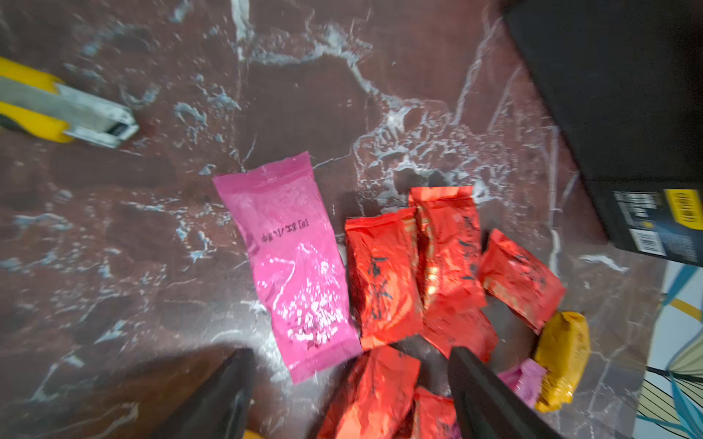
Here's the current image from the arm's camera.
Q: What's the sideways correction so the jaws line up with the pink sachet near (272, 198)?
A: left 4.5 centimetres
Q: In the hand cam, gripper up or down to aim squarely at the pink sachet near (272, 198)?
A: up
Q: Approach-axis distance from fingertips to the orange sachet near (382, 238), please.
A: 9.0 centimetres
Q: Tell me if the tool tip is pointed at the orange sachet near (382, 238) with no more than 5 centimetres of miss. Answer yes or no.
A: yes
